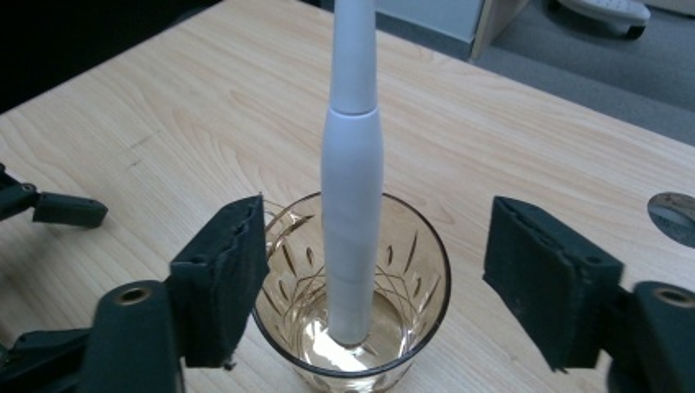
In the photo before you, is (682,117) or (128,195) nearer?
(128,195)

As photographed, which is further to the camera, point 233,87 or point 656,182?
point 233,87

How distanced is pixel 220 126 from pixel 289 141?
2.77 inches

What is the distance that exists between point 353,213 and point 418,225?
32 mm

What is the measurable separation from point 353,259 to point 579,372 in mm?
157

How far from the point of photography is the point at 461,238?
25.7 centimetres

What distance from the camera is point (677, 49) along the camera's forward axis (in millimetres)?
1393

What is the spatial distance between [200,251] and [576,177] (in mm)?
306

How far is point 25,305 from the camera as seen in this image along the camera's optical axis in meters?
0.235

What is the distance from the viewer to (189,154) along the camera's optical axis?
313mm

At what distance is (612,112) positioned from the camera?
1.203 m

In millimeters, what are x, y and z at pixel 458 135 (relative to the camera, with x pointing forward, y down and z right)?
(320, -55, 100)

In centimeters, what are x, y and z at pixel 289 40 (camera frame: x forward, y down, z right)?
(42.0, -18.5, -6.8)

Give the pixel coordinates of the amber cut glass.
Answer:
(410, 271)

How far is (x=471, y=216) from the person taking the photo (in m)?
0.268

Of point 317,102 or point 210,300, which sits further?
point 317,102

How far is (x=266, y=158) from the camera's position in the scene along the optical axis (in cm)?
30.7

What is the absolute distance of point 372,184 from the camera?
131 millimetres
